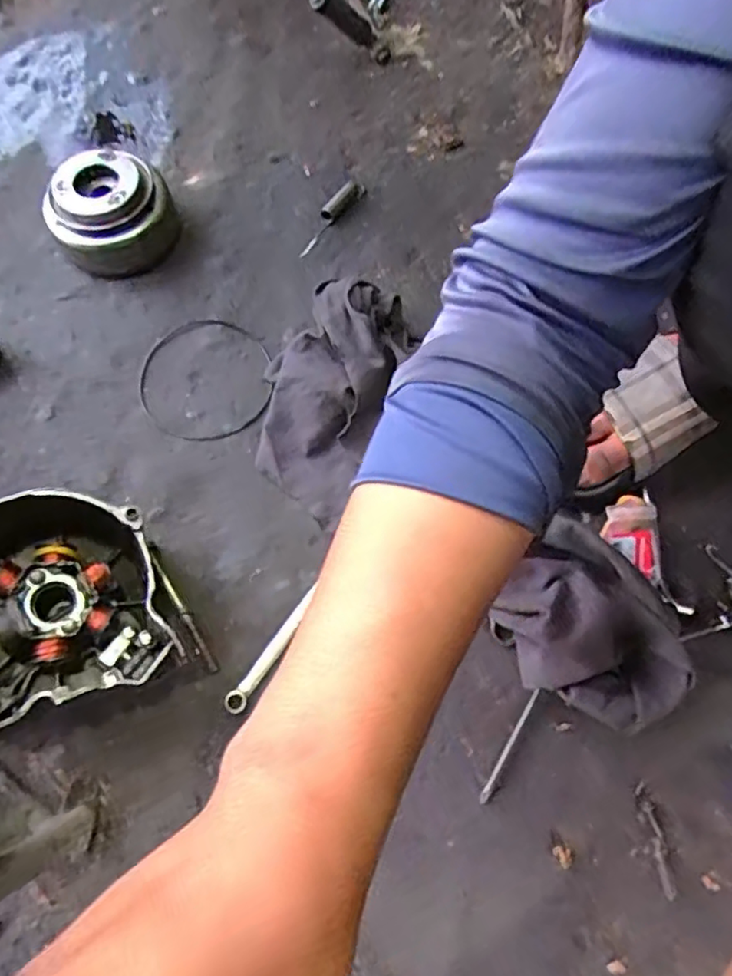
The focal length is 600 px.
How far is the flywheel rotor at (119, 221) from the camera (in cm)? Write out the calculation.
Opposite edges: (41, 211), (178, 211)
Actual span ≈ 12.2 cm
Apparent span = 178 - 41 = 137 px
Depth = focal length × actual span / apparent span = 600 × 12.2 / 137 = 53.4 cm
